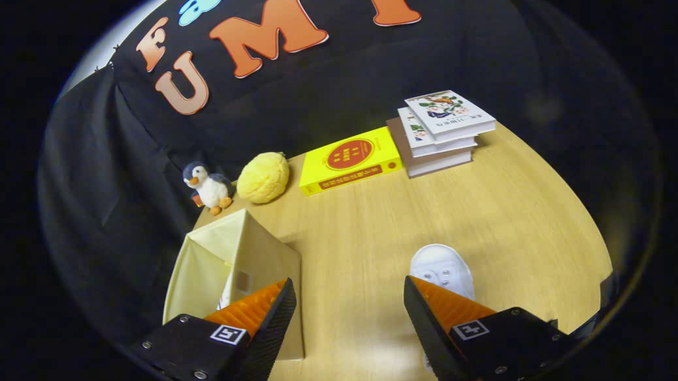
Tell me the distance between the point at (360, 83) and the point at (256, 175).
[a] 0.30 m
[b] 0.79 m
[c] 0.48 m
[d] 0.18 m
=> c
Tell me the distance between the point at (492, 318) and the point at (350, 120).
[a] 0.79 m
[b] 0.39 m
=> a
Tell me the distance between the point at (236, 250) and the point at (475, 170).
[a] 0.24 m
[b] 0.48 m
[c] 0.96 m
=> b
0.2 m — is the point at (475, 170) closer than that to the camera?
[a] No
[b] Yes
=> a
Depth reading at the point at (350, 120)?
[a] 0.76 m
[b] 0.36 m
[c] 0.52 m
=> a
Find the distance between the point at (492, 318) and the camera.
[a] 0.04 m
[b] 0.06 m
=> b
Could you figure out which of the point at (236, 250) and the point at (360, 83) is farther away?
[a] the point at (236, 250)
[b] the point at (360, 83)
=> b
